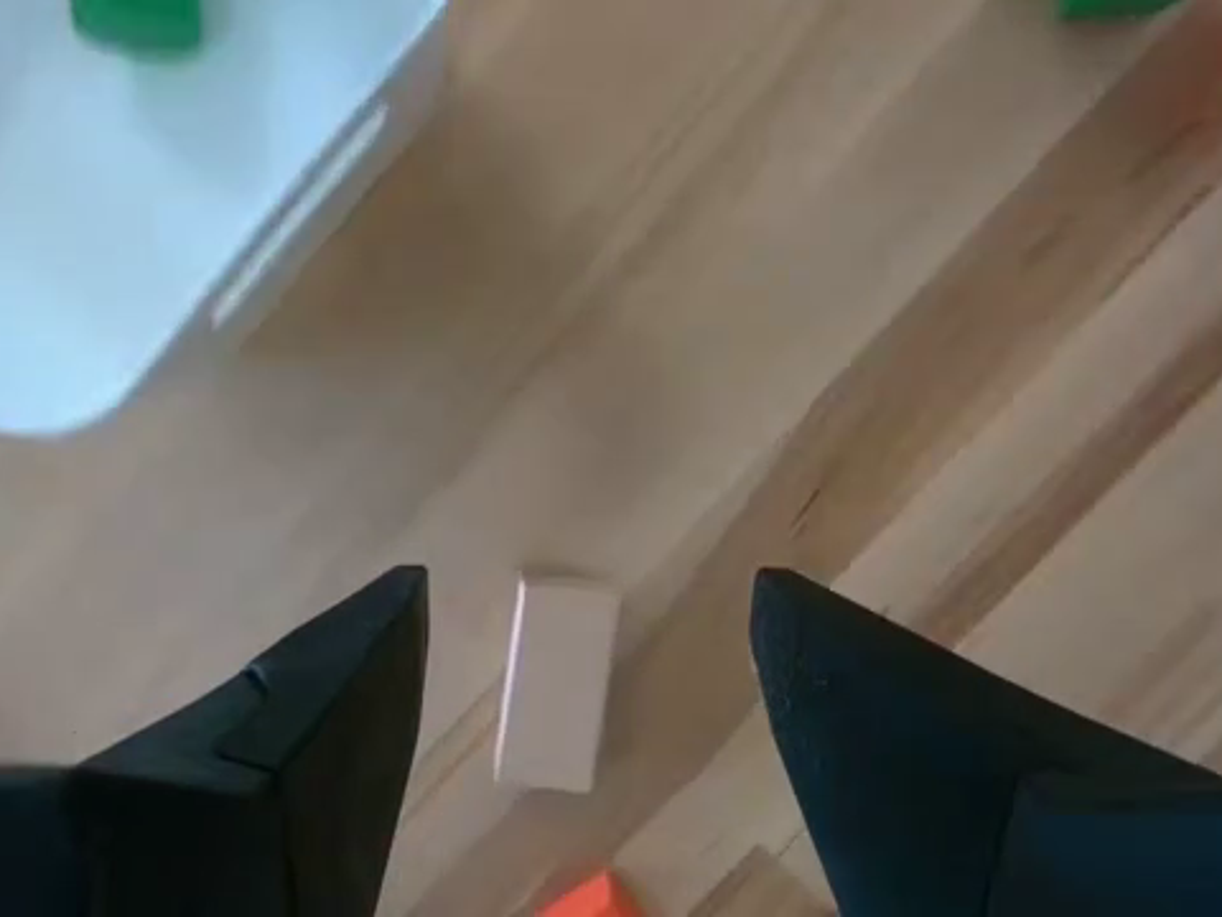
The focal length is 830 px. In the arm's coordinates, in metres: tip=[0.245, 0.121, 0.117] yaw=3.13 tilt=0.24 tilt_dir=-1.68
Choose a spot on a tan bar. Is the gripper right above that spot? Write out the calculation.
Tan bar: pixel (556, 681)
Spot straight below the gripper: (554, 480)
Offset right in the image ≈ 0.001 m
Offset up in the image ≈ -0.060 m
Image right, in the arm's axes = (cos(yaw), sin(yaw)) = (cos(3.13), sin(3.13)) = (-1.000, 0.012)
Image up, in the arm's axes = (-sin(yaw), cos(yaw)) = (-0.012, -1.000)
Move = offset right × image right + offset up × image up = 0.001 × (-1.000, 0.012) + (-0.060) × (-0.012, -1.000) = (0.000, 0.060) m
New position = tip + move = (0.245, 0.121) + (0.000, 0.060) = (0.245, 0.181) m
Length of the move = √(0.000² + 0.060²) = 0.060 m
Lined up (within 0.02 m)? 0.060 ≥ 0.02, so no
